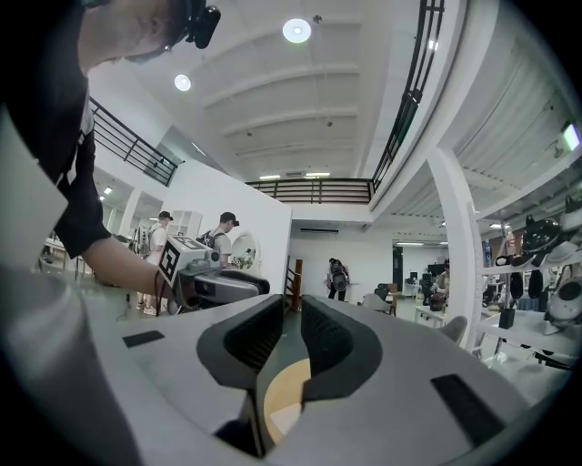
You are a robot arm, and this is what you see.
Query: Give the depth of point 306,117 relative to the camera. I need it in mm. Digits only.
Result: 4142
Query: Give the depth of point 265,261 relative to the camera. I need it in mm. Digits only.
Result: 2031
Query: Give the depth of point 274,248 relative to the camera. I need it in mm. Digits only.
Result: 2062
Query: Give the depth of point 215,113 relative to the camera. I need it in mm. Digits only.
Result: 3901
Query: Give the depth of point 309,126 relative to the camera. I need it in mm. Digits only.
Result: 4446
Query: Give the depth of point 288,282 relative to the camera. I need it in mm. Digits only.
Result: 3476
